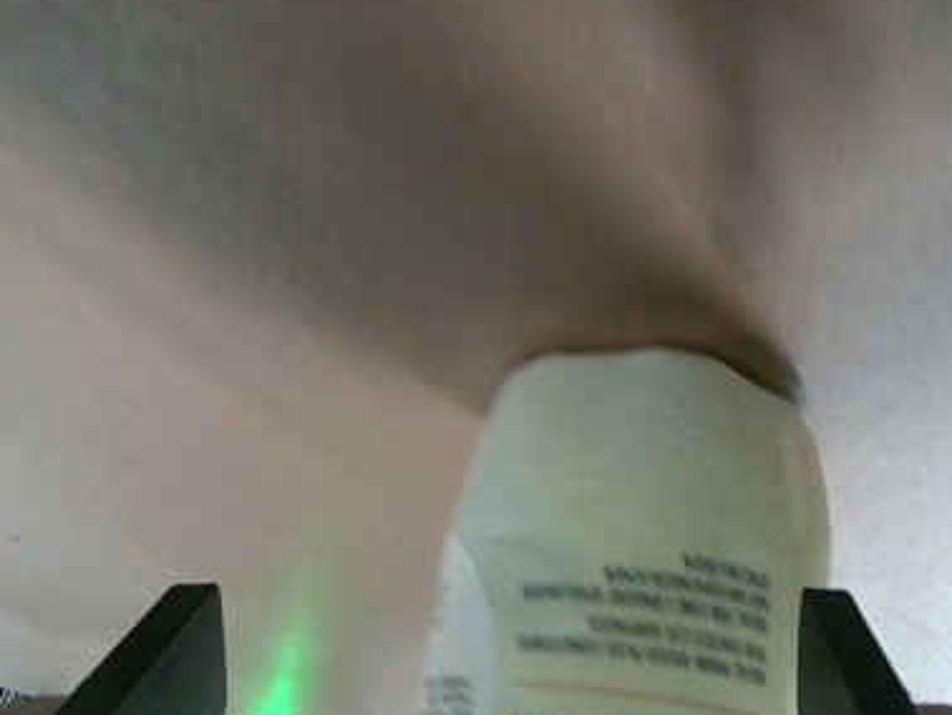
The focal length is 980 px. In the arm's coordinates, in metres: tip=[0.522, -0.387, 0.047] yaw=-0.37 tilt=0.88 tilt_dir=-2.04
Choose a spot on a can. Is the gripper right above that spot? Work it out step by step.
Can: at (628, 618)
Going straight down, the gripper lands at: (547, 382)
Offset right in the image ≈ 0.019 m
Offset up in the image ≈ 0.014 m (measured in the arm's xy plane; from this camera angle, the point appears below the landing spot)
Image right, in the arm's axes = (cos(yaw), sin(yaw)) = (cos(-0.37), sin(-0.37)) = (0.932, -0.362)
Image up, in the arm's axes = (-sin(yaw), cos(yaw)) = (0.362, 0.932)
Move = offset right × image right + offset up × image up = 0.019 × (0.932, -0.362) + 0.014 × (0.362, 0.932) = (0.023, 0.006) m
New position = tip + move = (0.522, -0.387) + (0.023, 0.006) = (0.545, -0.381) m
Distance to move = √(0.023² + 0.006²) = 0.024 m
Lined up (within 0.02 m)? 0.024 ≥ 0.02, so no
